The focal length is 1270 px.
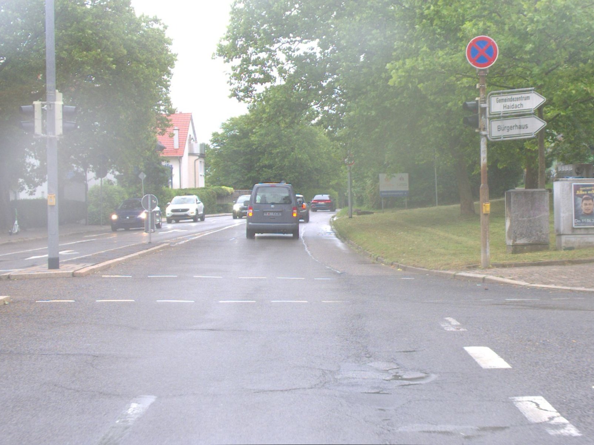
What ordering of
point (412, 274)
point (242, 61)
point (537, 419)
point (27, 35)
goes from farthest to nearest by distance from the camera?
point (27, 35) > point (242, 61) > point (412, 274) > point (537, 419)

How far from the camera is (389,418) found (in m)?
8.83

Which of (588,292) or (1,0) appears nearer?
(588,292)

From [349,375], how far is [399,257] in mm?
16945

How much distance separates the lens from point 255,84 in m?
47.4

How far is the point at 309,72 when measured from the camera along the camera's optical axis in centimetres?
4620

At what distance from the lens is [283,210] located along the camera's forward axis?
4102 centimetres

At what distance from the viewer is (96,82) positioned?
56.3 meters

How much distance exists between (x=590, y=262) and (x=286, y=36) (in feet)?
73.2

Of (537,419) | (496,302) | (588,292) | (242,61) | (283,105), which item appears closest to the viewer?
(537,419)

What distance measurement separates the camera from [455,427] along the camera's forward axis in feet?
28.1

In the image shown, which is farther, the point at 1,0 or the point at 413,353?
the point at 1,0

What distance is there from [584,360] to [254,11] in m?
34.7

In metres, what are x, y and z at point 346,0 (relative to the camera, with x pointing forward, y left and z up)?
(42.70, -1.67, 7.43)

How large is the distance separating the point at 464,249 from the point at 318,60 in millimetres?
19792

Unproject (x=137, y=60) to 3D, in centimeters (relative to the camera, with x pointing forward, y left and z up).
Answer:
(6365, 796, 807)

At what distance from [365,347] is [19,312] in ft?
16.3

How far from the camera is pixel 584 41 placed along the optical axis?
29.1 m

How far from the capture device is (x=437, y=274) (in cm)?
2357

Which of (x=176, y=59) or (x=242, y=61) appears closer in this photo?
(x=242, y=61)

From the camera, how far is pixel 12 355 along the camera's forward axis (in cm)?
1175

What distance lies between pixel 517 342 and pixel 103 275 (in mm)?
10607

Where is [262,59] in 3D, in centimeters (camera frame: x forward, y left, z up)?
(4679, 128, 594)
